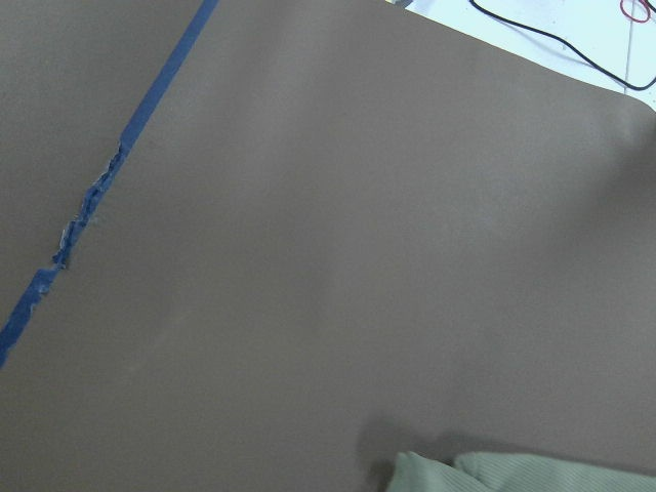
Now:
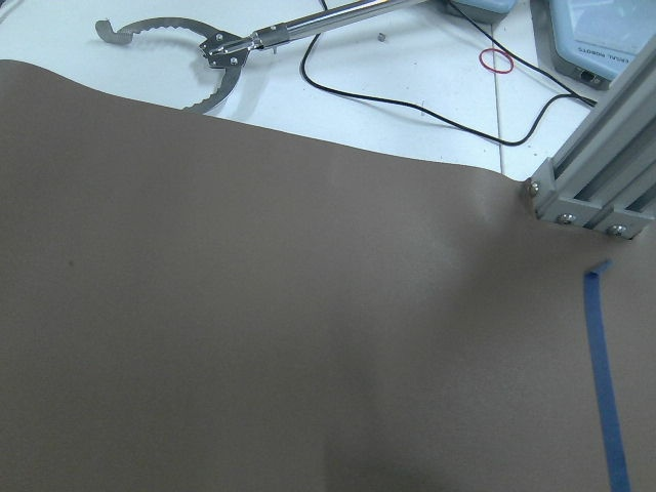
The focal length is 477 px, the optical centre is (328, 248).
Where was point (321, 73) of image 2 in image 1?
out of view
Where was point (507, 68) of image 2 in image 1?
[644, 17]
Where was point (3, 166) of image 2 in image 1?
[291, 34]
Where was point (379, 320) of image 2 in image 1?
[547, 193]
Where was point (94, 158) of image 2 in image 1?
[353, 39]
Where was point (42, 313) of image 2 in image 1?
[329, 143]
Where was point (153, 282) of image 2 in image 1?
[398, 137]
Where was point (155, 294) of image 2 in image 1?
[399, 145]
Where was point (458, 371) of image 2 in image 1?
[598, 236]
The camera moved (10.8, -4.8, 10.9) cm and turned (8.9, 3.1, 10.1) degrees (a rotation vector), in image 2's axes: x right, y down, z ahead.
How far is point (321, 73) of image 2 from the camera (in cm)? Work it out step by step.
In image 1: out of view, so can't triangulate
Depth by eye ≈ 48.6 cm
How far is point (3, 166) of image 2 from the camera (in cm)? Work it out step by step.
In image 1: (291, 34)
Lens distortion: small
Corrected for the turn = (291, 34) rotated by (-8.9, -3.1, -10.1) degrees = (239, 128)
Disparity in x = 239 - 3 = 236 px
Pixels from centre = 239 - 328 = -89 px
Depth = (focal length * move right - pixels from centre * move ahead) / disparity = (477 * 10.8 - (-89) * 10.9) / 236 = (5151.6 - (-970.1)) / 236 = 6121.7 / 236 = 25.9 cm
